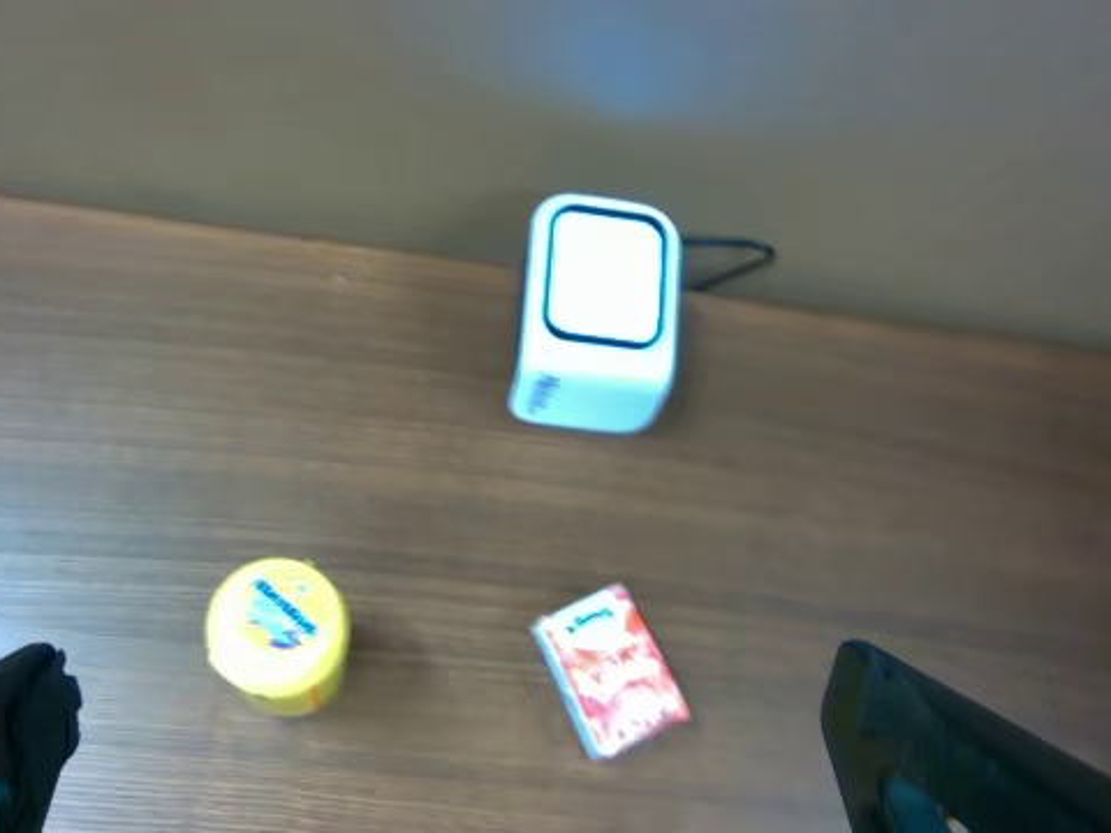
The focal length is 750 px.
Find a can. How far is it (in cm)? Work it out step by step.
Pixel: (276, 635)
Edge pixels: (207, 624), (349, 647)
Size in the image = sqrt((349 - 207)^2 + (647 - 624)^2) = 144 px
Physical size ≈ 5.8 cm
Depth = focal length * physical size / size in the image = 750 * 5.8 / 144 = 30.2 cm
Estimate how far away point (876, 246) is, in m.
0.512
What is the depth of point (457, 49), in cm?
41.2
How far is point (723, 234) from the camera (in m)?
0.515
